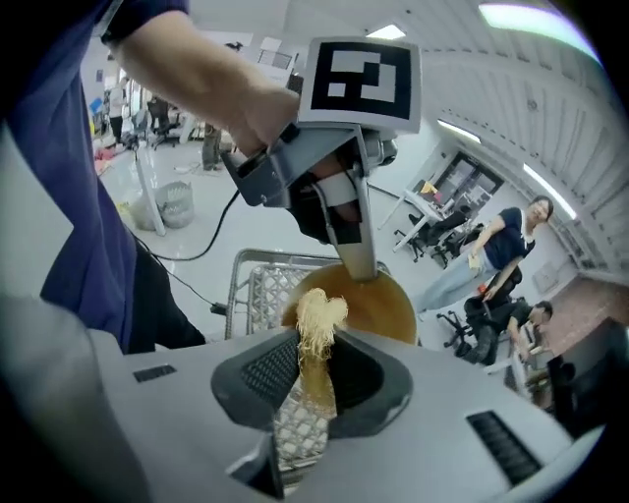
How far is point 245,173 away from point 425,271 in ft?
8.281

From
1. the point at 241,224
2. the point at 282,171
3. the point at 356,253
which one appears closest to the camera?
the point at 282,171

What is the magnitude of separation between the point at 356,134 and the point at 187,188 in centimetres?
140.5

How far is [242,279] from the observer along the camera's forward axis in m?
0.404

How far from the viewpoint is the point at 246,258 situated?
0.419 m

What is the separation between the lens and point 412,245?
2110mm

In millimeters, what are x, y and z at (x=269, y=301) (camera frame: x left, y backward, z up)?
(120, -370, -138)

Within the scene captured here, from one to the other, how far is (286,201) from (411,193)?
230.6 centimetres

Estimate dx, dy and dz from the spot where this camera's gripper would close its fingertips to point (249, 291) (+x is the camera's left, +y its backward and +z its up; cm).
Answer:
(16.7, -25.6, -5.9)

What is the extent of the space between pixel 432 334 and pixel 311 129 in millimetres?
2001

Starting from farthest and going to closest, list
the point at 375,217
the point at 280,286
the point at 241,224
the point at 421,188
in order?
the point at 375,217, the point at 421,188, the point at 241,224, the point at 280,286

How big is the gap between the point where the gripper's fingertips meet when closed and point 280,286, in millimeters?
324

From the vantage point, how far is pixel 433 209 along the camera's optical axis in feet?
5.592

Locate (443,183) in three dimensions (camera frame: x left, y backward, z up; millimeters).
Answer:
(-3728, -3311, 1908)

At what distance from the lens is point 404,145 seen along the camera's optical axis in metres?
2.681

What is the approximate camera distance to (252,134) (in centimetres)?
10.5

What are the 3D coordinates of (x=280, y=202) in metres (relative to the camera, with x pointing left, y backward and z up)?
(0.031, -0.128, 0.041)

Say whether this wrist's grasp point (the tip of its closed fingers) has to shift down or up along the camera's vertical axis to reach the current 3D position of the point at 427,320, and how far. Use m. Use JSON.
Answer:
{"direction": "down", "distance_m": 0.756}

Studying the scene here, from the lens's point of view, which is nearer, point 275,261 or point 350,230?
point 350,230

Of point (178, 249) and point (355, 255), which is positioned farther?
point (178, 249)

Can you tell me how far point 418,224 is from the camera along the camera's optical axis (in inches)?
63.74

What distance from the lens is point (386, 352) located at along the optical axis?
0.151 ft

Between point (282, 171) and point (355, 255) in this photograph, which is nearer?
point (282, 171)

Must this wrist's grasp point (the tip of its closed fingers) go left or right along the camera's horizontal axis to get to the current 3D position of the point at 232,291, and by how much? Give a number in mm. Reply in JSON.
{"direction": "left", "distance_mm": 197}

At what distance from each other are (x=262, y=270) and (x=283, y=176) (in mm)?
363

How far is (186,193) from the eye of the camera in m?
0.912

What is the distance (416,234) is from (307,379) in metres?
2.509
